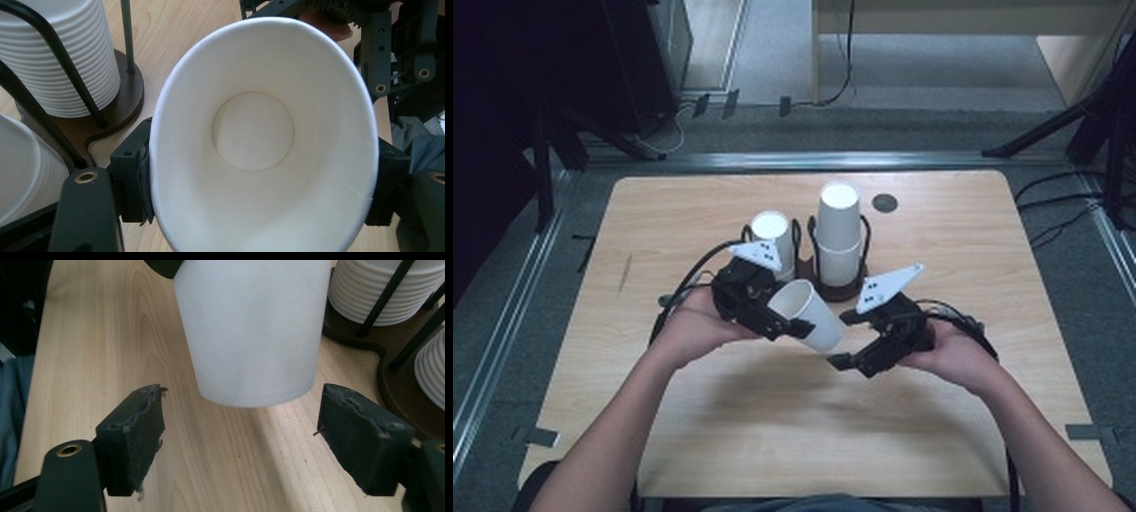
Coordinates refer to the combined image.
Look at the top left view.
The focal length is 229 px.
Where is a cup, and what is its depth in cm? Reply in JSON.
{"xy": [262, 138], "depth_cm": 13.1}
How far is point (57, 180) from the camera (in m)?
0.153
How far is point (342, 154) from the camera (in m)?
0.081
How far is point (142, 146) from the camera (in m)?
0.071
